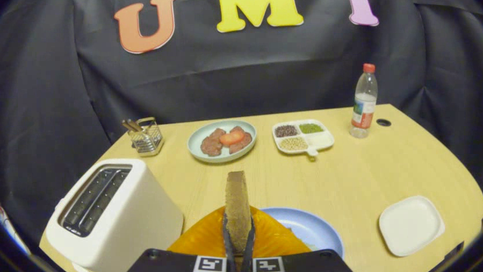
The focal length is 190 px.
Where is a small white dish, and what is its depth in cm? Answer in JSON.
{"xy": [226, 125], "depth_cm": 60.9}
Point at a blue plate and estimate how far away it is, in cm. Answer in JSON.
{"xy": [314, 231], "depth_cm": 23.4}
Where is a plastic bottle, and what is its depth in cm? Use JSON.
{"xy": [366, 91], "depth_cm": 40.8}
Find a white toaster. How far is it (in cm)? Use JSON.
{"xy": [115, 218], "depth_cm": 13.1}
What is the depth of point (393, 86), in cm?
71.9
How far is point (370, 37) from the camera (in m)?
0.619
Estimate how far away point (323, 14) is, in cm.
59.8
